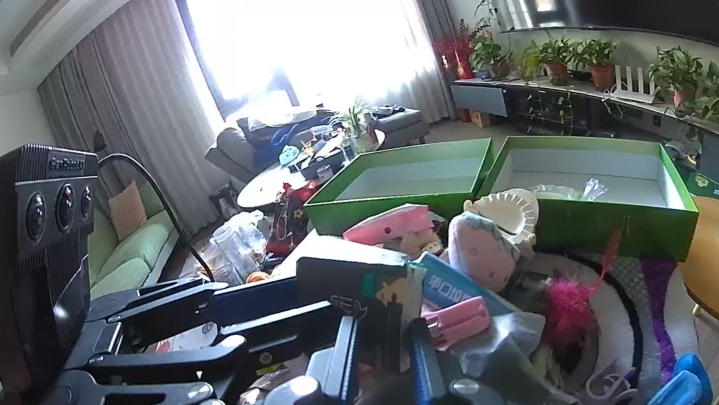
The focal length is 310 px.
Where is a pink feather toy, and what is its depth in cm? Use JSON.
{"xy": [566, 313], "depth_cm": 19.4}
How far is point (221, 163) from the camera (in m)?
1.659
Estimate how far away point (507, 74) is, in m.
1.813
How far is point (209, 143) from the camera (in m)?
2.160
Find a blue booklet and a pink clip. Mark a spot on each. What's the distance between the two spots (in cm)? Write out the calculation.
Blue booklet: at (456, 287), depth ≈ 20.3 cm
Pink clip: at (456, 318), depth ≈ 17.5 cm
Gap across the image ≈ 1.6 cm
Depth gap = 20.3 − 17.5 = 2.8 cm
Total distance = √(gap across the image² + depth gap²) = √(1.6² + 2.8²) = 3.2 cm
